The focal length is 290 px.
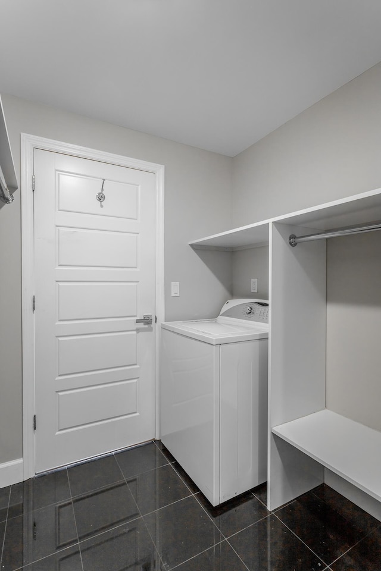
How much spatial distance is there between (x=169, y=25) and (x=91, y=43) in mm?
411

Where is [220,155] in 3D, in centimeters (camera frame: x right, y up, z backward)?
(27, 118, -265)

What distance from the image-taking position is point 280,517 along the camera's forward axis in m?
1.57

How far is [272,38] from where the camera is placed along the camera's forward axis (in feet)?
4.68

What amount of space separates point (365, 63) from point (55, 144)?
188 cm

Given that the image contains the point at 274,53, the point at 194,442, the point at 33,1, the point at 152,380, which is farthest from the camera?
the point at 152,380

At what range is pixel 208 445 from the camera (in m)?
1.66

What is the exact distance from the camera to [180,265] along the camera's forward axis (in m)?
2.43

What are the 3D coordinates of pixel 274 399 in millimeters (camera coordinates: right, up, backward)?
(471, -638, -1638)

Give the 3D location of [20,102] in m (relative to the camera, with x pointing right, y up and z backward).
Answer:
(-1.07, 1.16, -1.85)

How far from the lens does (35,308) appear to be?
1923 mm

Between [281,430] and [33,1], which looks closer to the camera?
[33,1]

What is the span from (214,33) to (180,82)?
38 centimetres

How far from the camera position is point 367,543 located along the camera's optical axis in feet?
4.64

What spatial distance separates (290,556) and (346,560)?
24 centimetres

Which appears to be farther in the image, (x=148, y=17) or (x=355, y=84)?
(x=355, y=84)

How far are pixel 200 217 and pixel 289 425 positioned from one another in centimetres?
171

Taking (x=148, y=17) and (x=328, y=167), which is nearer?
(x=148, y=17)

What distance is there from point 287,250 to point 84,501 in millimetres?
1860

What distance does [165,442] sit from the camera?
2.21 metres

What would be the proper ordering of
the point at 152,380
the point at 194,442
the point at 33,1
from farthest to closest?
1. the point at 152,380
2. the point at 194,442
3. the point at 33,1

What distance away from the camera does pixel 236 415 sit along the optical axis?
169 cm

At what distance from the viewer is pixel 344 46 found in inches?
57.3
